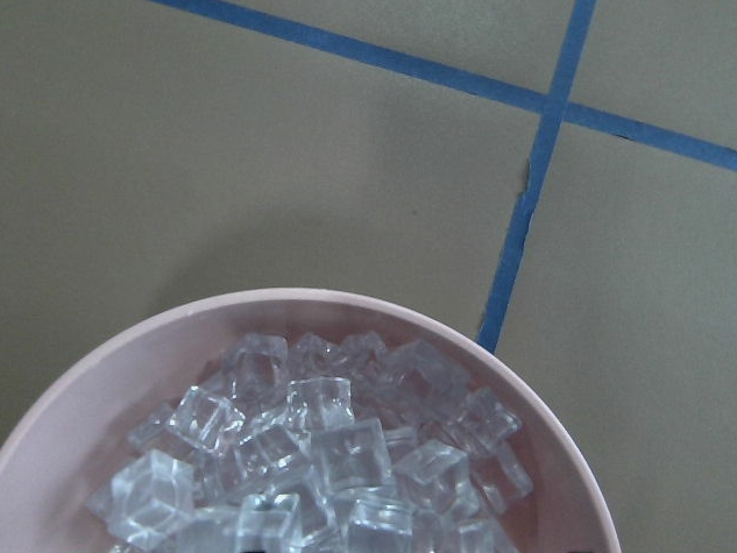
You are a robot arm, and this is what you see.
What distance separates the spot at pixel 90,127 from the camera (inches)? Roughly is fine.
around 10 in
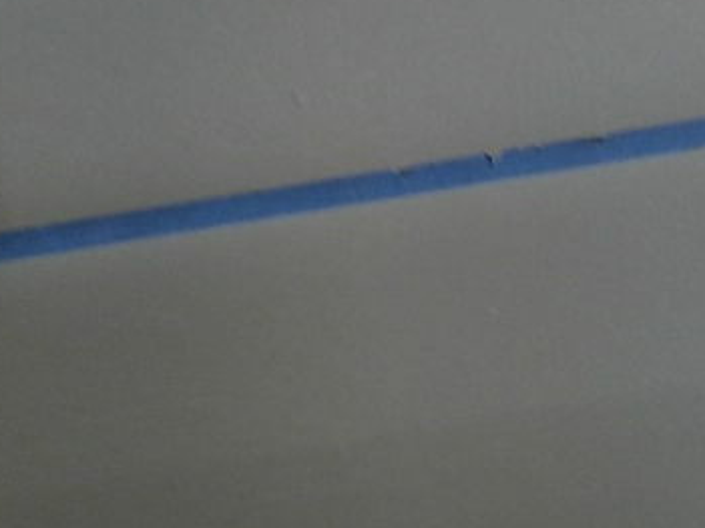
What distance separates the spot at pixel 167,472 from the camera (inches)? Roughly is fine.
around 12 in
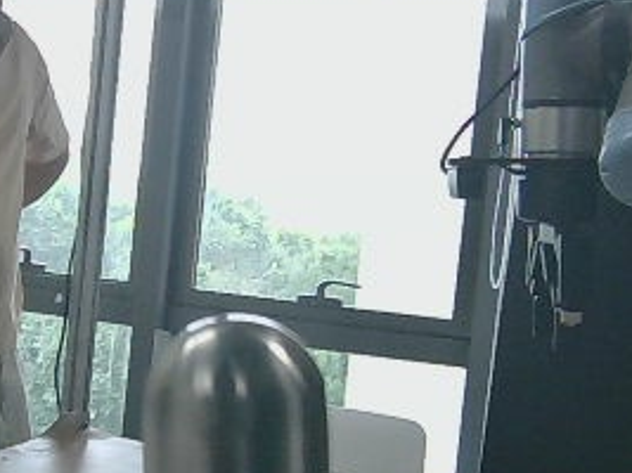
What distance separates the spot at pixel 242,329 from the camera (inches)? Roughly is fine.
around 6 in
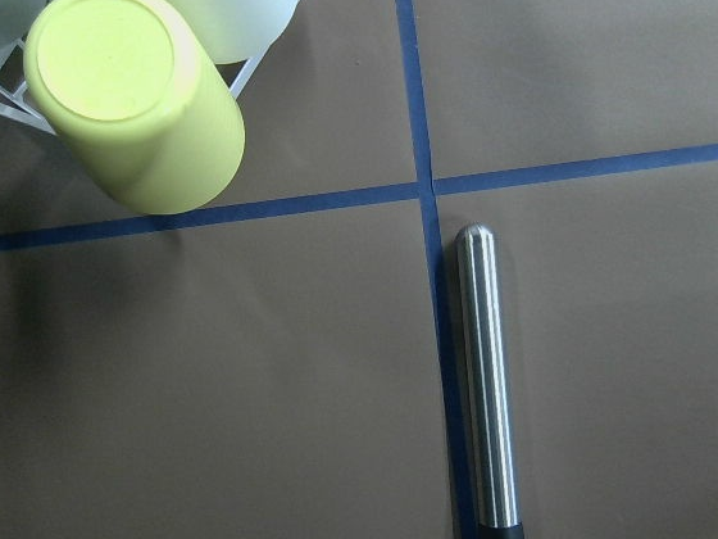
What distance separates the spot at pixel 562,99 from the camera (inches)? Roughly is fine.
around 14 in
